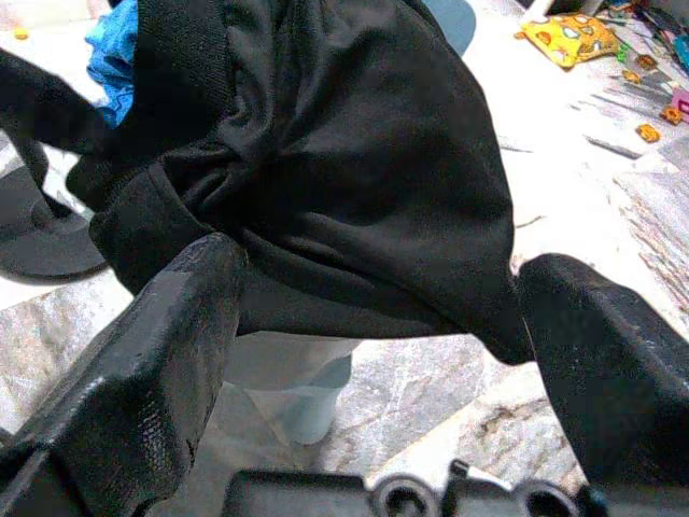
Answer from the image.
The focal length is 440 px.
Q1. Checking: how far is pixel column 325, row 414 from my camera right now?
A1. It's 68.4 cm away.

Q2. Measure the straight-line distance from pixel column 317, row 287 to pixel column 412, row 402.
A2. It comes to 69.0 cm.

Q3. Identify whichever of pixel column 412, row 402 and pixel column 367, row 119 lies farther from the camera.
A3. The more distant is pixel column 412, row 402.

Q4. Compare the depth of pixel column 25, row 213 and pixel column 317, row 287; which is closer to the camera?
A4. Pixel column 317, row 287 sits closer.

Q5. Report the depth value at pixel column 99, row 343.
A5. Close to 6.7 cm.

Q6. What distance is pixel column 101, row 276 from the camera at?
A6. I'd say 84.2 cm.

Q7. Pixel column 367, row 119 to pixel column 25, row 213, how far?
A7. About 86.7 cm apart.

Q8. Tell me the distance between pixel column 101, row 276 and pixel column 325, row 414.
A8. 50.7 cm

